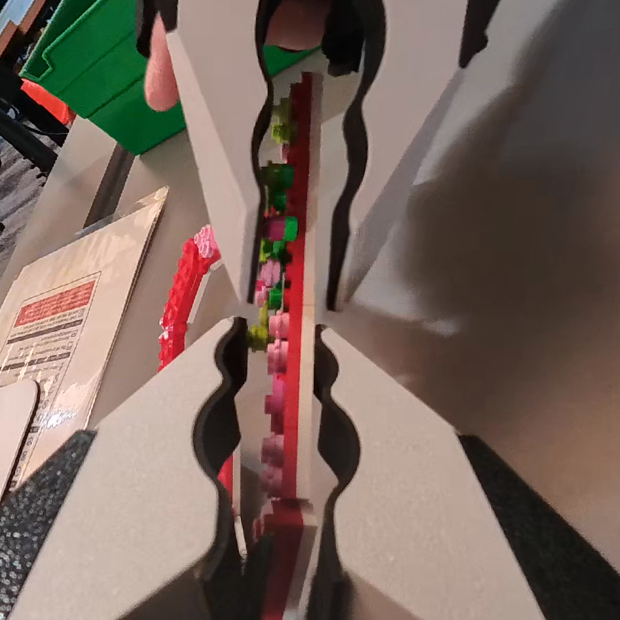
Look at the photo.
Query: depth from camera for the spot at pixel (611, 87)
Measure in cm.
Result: Roughly 21.8cm
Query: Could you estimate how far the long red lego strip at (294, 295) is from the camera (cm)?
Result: Roughly 13.6cm
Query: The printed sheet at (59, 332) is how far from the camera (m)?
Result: Roughly 0.383m
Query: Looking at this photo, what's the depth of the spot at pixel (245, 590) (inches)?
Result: Roughly 4.5in
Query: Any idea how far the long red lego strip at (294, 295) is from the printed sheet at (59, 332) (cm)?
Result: Roughly 30.8cm
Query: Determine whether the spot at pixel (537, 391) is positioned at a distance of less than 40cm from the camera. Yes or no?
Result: Yes
